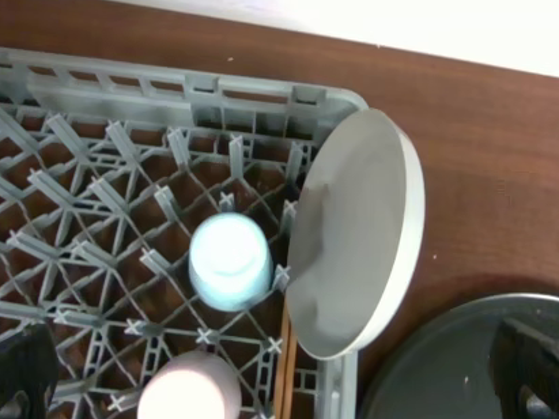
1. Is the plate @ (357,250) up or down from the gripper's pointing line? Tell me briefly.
It's down.
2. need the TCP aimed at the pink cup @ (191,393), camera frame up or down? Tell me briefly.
Should be down.
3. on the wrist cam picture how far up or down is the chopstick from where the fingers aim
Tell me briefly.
9.2 in down relative to the gripper axis.
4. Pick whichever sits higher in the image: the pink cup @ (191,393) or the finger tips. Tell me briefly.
In the image, the finger tips appear higher than the pink cup @ (191,393).
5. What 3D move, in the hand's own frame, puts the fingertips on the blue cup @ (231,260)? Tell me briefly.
Move 1.3 in left, 4.6 in down and 7.8 in forward.
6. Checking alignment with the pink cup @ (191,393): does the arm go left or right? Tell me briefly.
Confirmed: left.
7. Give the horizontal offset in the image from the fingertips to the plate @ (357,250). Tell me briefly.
From here, 2.4 in right.
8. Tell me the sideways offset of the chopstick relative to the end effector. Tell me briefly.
Roughly 0.3 in right for the chopstick.
